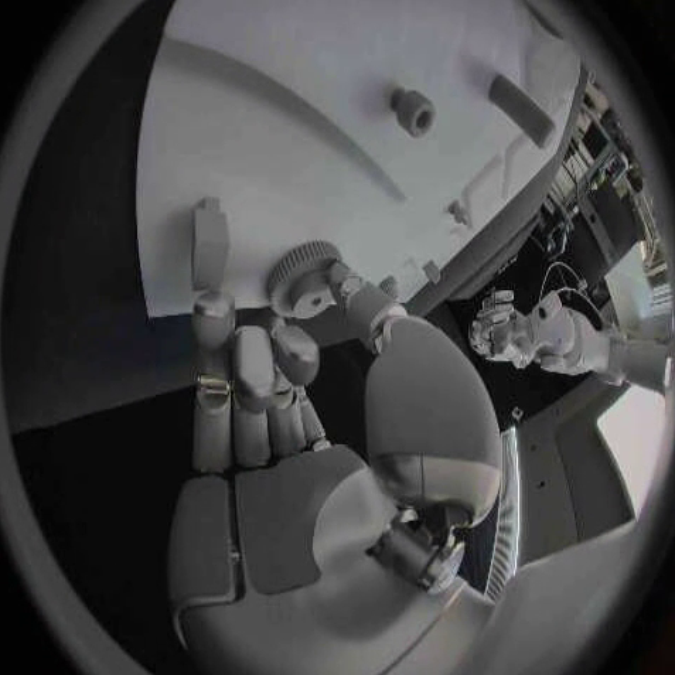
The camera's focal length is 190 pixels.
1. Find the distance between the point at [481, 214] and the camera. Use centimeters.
Around 19.3 centimeters.
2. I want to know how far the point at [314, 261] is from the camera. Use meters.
The depth is 0.112 meters.
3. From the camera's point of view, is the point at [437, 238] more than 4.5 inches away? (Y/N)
Y
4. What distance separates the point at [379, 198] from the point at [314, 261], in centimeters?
Approximately 5.5 centimeters.
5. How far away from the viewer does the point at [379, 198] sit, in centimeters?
About 11.1 centimeters from the camera.
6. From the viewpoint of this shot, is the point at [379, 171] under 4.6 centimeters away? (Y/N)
N
